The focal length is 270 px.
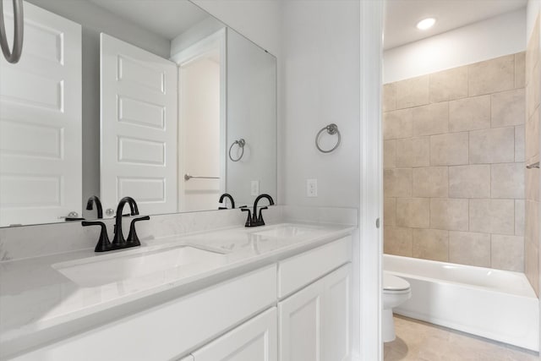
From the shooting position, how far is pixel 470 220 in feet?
8.38

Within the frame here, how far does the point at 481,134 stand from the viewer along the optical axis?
98.3 inches

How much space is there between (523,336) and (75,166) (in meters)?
2.74

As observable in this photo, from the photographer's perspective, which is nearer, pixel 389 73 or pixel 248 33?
pixel 248 33

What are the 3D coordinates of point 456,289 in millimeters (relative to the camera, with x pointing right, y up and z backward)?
(1406, -826, -2062)

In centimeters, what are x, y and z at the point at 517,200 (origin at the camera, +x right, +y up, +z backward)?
(212, -17, -233)

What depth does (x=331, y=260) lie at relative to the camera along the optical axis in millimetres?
1302

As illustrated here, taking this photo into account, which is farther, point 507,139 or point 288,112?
point 507,139

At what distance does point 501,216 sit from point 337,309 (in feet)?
6.67

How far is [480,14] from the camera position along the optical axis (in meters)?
2.39

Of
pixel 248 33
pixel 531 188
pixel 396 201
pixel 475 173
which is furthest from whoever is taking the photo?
pixel 396 201

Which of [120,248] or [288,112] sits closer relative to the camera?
[120,248]

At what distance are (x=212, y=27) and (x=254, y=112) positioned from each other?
20.6 inches

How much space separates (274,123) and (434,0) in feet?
5.64

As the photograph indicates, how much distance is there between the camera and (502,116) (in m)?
2.40

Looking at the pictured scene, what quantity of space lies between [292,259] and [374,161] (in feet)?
2.57

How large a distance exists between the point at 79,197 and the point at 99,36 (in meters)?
0.61

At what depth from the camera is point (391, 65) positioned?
3.02 m

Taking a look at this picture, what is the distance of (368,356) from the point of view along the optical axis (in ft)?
4.85

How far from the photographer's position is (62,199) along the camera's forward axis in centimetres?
92

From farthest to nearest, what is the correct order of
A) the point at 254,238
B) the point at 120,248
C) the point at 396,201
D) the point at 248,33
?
1. the point at 396,201
2. the point at 248,33
3. the point at 254,238
4. the point at 120,248

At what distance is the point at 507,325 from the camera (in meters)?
1.87

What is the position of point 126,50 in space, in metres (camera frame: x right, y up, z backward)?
(-0.59, 0.53, -1.11)
